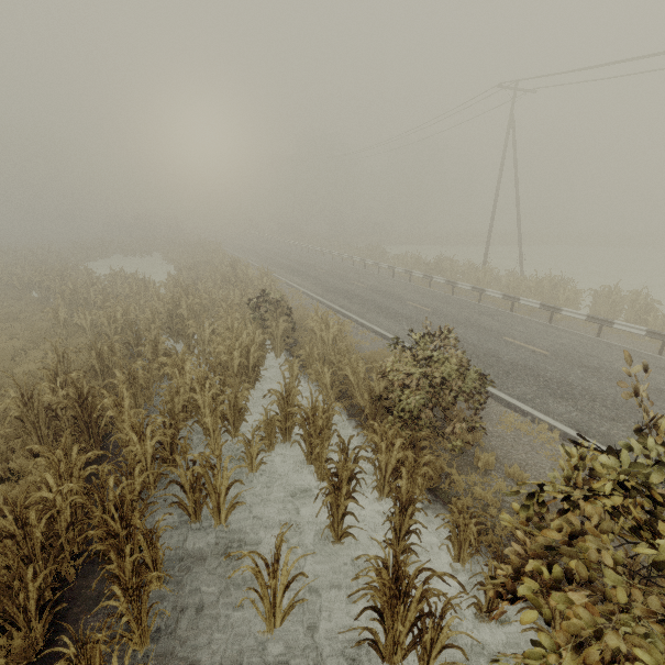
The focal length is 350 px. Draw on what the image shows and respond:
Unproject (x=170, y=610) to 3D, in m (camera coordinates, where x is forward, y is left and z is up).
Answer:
(4.80, 2.25, -3.87)

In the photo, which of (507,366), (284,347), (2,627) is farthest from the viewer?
(284,347)

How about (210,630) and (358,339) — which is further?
(358,339)

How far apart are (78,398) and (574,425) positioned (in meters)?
11.0

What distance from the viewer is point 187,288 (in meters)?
15.3

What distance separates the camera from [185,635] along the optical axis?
178 inches

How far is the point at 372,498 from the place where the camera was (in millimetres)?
6879

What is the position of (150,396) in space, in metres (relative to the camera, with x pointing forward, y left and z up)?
(8.97, 4.72, -1.65)

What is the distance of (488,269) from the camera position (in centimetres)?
2017

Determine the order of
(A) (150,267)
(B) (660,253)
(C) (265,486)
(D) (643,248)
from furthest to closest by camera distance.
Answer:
1. (D) (643,248)
2. (B) (660,253)
3. (A) (150,267)
4. (C) (265,486)

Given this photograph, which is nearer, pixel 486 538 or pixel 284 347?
pixel 486 538

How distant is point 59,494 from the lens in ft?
16.6

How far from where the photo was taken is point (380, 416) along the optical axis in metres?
7.96

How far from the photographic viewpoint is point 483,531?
5.46m

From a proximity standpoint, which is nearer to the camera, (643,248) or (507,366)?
(507,366)

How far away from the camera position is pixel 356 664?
4345 millimetres

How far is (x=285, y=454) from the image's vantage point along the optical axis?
800cm
